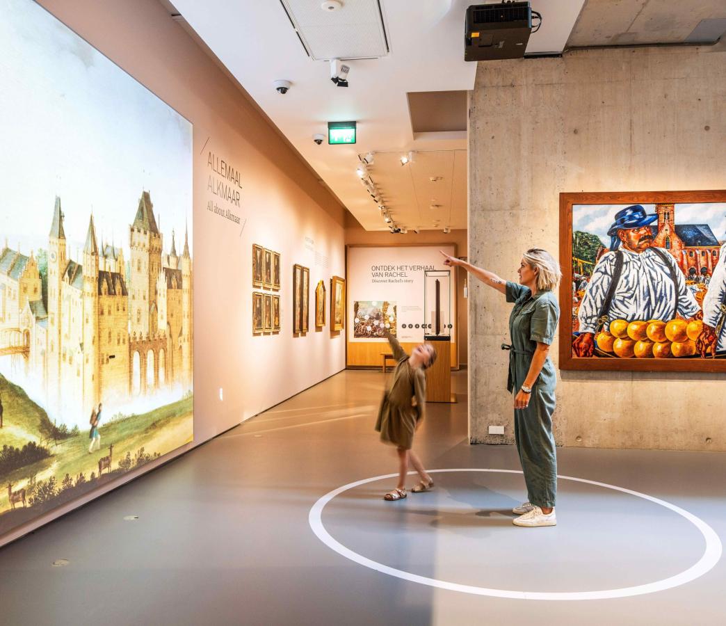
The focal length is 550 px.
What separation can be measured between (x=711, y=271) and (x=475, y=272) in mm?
3221

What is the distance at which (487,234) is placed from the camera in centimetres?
612

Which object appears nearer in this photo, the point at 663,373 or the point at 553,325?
the point at 553,325

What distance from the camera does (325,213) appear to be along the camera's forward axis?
1268cm

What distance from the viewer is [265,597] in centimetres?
264

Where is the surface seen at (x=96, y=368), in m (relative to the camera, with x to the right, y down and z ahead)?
(-1.92, 0.40, 3.97)

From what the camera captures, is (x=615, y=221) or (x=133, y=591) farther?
(x=615, y=221)

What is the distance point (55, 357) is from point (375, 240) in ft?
42.5

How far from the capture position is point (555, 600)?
2.62 meters

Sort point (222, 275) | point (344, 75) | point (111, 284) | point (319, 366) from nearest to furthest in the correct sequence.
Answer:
point (111, 284), point (344, 75), point (222, 275), point (319, 366)

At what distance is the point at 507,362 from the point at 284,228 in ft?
15.3

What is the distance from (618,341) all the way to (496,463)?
6.24ft

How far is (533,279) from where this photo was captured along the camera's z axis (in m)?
3.71

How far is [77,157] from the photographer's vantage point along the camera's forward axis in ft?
12.4

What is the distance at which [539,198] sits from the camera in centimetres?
605

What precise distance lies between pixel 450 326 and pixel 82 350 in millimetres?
12629

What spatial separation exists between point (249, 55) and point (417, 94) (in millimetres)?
3053

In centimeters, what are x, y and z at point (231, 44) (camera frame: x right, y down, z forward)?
(-118, -241, 496)

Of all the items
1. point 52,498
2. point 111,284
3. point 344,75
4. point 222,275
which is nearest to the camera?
point 52,498

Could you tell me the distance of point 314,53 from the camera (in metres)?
5.05

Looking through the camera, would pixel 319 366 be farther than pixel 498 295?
Yes

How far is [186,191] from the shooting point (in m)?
5.43

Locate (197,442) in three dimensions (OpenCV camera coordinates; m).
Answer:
(-1.75, 1.36, 5.84)
